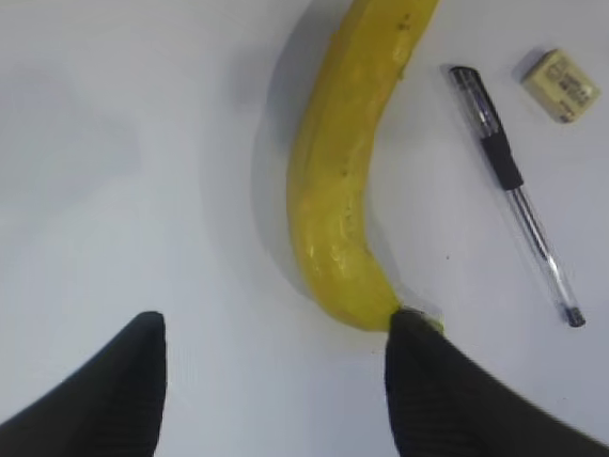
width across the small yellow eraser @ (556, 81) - 33 mm
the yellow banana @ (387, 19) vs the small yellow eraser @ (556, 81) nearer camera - the yellow banana
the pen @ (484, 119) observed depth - 264 mm
